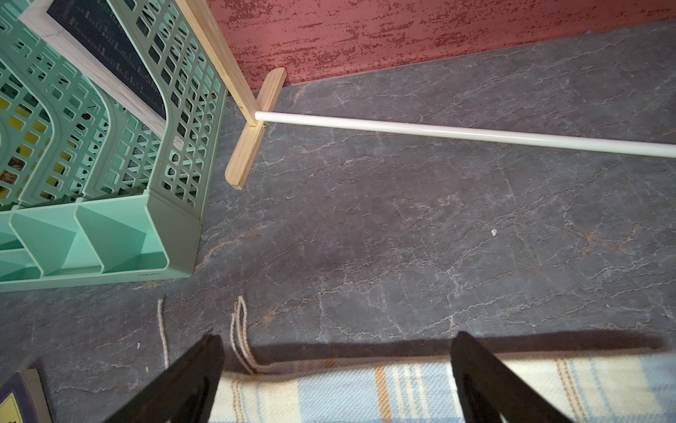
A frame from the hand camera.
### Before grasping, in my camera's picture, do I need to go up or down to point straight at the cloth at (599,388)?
Down

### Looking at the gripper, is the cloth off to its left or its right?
Right

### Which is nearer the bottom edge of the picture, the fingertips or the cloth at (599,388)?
The cloth at (599,388)

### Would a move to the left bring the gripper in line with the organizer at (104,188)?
Yep

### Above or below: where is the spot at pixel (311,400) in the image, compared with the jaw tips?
Below

